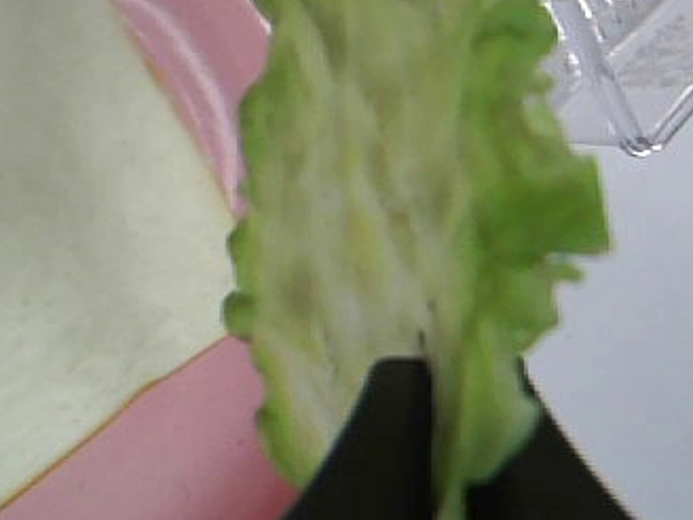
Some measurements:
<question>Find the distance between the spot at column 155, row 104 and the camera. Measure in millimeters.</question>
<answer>The camera is 228 mm from the spot at column 155, row 104.</answer>
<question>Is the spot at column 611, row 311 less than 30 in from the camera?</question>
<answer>Yes</answer>
